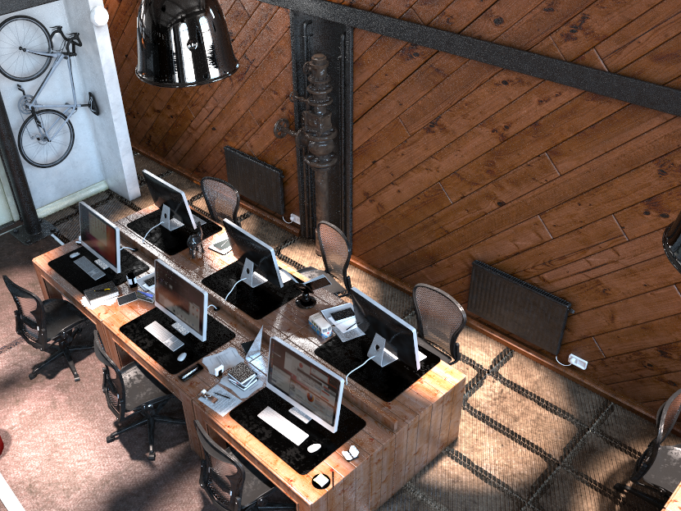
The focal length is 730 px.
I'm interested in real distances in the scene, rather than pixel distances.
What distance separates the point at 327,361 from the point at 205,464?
1.32 metres

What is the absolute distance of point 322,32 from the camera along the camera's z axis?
7.46 m

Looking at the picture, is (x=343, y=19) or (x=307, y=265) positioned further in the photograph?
(x=307, y=265)

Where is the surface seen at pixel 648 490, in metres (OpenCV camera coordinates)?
(2.46, 1.88, 5.87)

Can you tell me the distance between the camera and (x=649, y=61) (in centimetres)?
519

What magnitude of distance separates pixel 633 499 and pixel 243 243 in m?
3.89

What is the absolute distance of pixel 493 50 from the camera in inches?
233

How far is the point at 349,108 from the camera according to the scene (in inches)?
289

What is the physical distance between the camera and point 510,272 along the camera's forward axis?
6.89 metres

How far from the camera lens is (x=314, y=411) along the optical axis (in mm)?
5351

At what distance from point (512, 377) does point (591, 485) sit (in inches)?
50.1

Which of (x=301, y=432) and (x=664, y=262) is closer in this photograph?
(x=301, y=432)

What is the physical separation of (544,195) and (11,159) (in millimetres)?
5951

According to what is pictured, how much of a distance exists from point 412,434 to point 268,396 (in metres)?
1.16

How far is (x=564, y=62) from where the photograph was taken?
219 inches

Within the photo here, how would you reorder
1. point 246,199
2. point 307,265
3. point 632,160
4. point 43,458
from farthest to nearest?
1. point 246,199
2. point 307,265
3. point 43,458
4. point 632,160

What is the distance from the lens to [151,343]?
6200 millimetres

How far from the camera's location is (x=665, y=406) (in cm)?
517

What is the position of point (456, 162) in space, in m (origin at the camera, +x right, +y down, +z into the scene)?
(1.06, -0.85, 6.76)

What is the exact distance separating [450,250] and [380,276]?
1086 mm

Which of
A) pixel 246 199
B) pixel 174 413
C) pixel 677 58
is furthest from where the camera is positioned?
pixel 246 199

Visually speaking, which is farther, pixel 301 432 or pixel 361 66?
pixel 361 66

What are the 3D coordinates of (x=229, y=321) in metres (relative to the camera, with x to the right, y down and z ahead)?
(-1.00, 0.59, 6.45)
